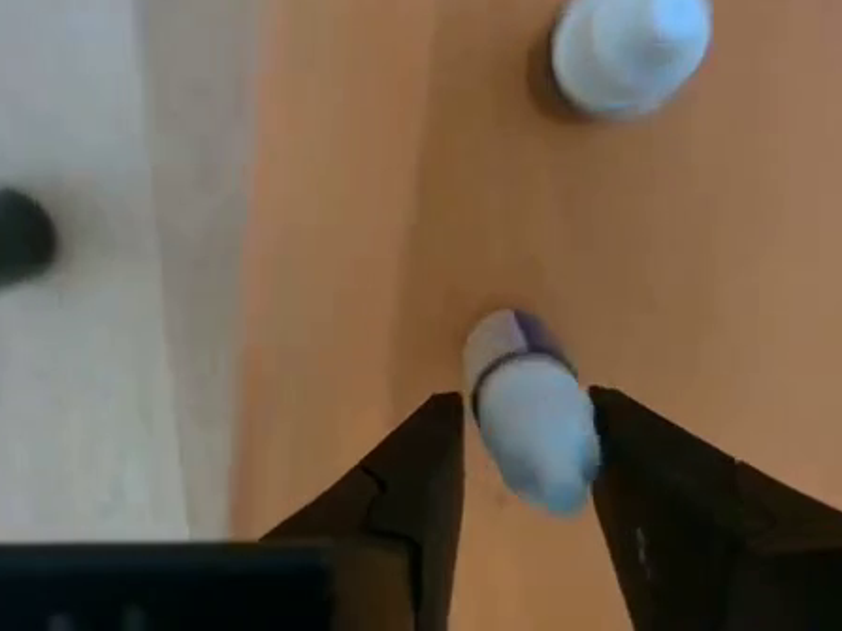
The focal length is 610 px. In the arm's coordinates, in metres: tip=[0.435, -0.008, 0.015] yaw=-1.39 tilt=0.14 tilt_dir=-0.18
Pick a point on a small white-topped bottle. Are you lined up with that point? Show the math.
Small white-topped bottle: at (528, 411)
Where the gripper would land: (519, 405)
Gap right in the picture ≈ -0.002 m
Gap up in the picture ≈ 0.006 m
Picture right, in the arm's axes = (cos(yaw), sin(yaw)) = (cos(-1.39), sin(-1.39)) = (0.180, -0.984)
Picture up, in the arm's axes = (-sin(yaw), cos(yaw)) = (0.984, 0.180)
Move = gap right · picture right + gap up · picture up = -0.002 · (0.180, -0.984) + 0.006 · (0.984, 0.180) = (0.006, 0.003) m
New position = tip + move = (0.435, -0.008) + (0.006, 0.003) = (0.441, -0.005) m
Distance to move = √(0.006² + 0.003²) = 0.007 m
Lined up (within 0.02 m)? 0.007 < 0.02, so yes
